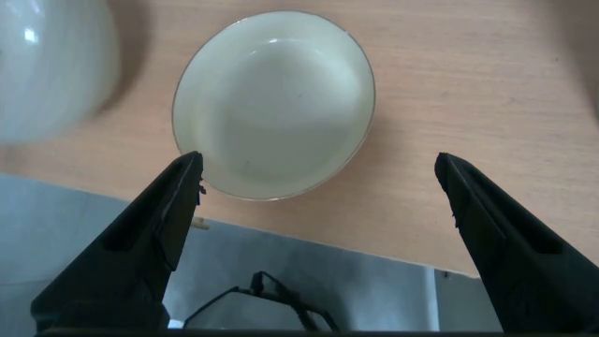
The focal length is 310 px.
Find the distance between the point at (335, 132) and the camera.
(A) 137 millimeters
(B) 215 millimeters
B
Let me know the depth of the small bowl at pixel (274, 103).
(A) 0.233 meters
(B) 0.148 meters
A
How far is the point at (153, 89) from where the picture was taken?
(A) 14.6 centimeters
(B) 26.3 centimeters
B
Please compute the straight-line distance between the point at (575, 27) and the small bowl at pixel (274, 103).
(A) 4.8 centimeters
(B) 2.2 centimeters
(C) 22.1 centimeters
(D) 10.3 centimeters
C
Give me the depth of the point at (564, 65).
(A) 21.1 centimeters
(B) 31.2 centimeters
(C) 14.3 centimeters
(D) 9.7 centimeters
A
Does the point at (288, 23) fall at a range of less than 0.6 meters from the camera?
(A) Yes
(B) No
A
